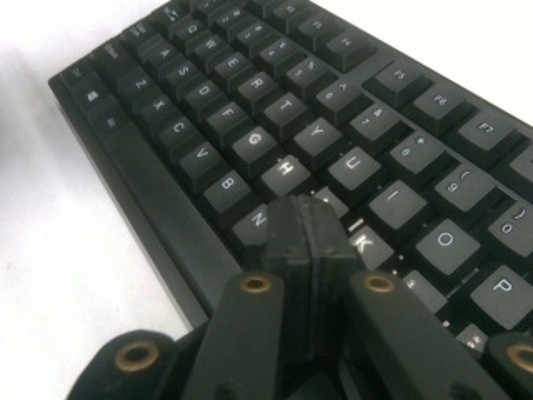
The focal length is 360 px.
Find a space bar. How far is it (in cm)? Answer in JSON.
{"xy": [207, 264], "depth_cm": 11.9}
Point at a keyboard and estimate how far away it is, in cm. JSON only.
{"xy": [244, 104], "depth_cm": 15.1}
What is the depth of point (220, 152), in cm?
14.5
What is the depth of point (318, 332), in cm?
7.7
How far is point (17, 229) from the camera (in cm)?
16.4
